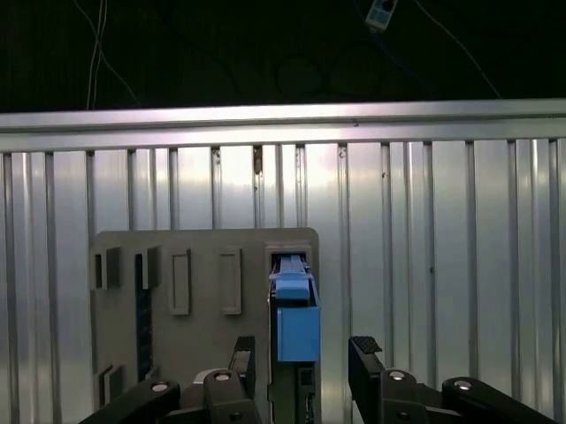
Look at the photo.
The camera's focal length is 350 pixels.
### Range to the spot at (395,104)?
32.8 cm

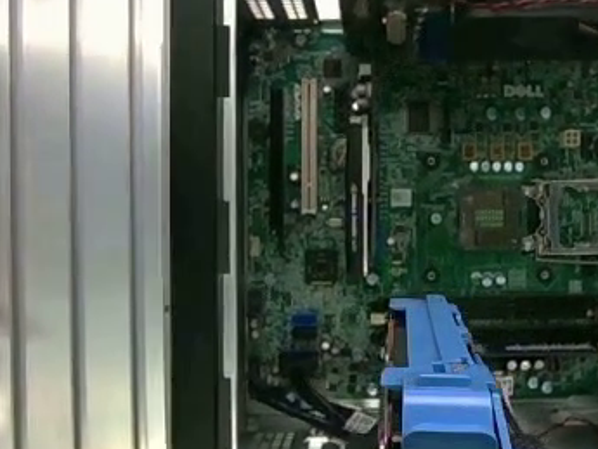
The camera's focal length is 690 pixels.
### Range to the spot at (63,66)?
48.4 cm

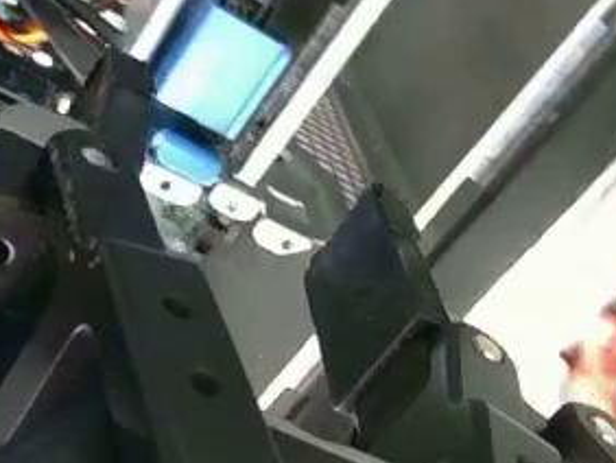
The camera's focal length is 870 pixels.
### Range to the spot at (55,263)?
9.9 cm

